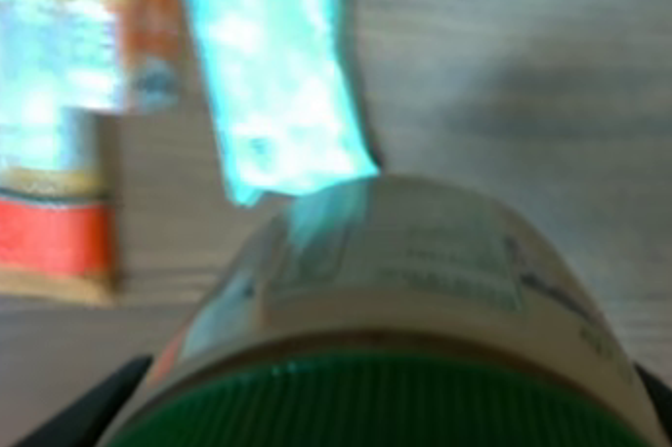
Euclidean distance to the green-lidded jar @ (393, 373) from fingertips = 3.5 cm
